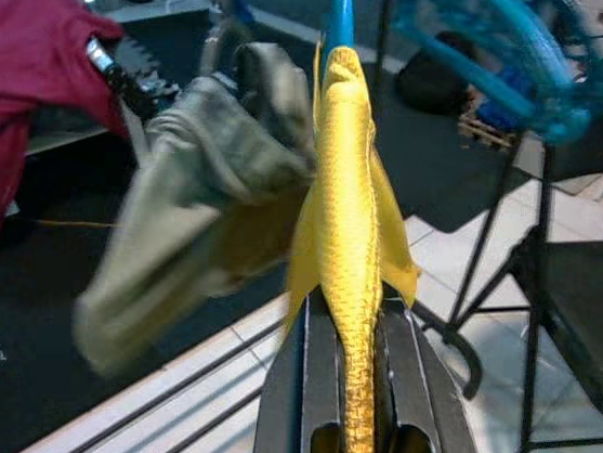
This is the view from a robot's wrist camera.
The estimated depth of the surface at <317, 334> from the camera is 7.7cm.
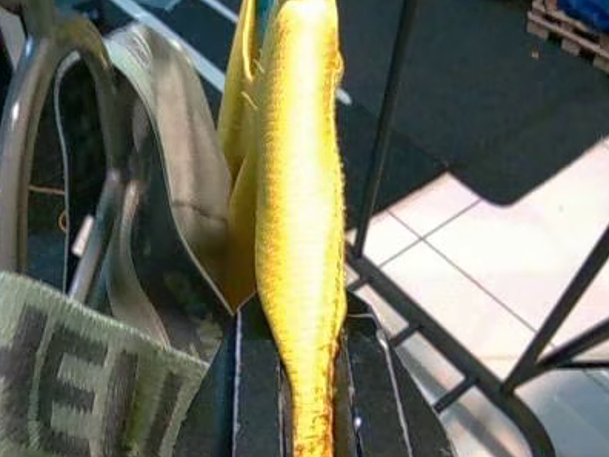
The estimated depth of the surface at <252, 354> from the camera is 7.7cm.
